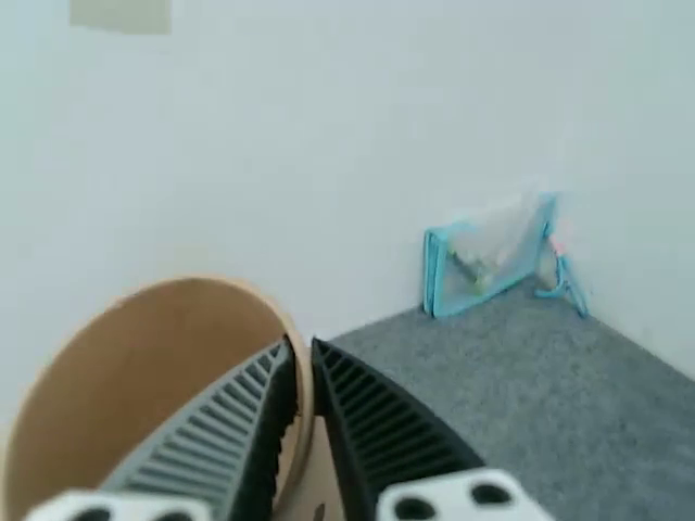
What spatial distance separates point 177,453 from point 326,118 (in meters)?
0.414

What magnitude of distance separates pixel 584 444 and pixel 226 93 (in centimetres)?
42.4

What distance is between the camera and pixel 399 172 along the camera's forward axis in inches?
21.23

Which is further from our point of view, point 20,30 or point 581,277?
point 581,277

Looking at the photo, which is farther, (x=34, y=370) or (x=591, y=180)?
(x=591, y=180)

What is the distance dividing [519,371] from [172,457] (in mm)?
454

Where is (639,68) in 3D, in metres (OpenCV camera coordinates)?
(0.331, -0.208, 0.542)

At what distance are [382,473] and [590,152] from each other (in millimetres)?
628

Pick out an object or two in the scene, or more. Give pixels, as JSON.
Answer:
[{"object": "cup", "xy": [141, 379]}]

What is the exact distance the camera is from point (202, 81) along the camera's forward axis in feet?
1.268

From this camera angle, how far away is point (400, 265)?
1.921ft

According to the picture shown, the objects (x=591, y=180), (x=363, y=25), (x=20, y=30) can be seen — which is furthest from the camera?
(x=591, y=180)

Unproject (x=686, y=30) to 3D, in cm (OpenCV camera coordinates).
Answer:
(34.9, -22.7, 48.8)

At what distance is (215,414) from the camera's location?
9.4cm

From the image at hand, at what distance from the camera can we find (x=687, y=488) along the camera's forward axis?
0.407 metres

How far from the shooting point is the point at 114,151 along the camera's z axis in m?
0.378

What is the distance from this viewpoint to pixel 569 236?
25.28 inches

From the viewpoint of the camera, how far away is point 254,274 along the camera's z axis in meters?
0.493
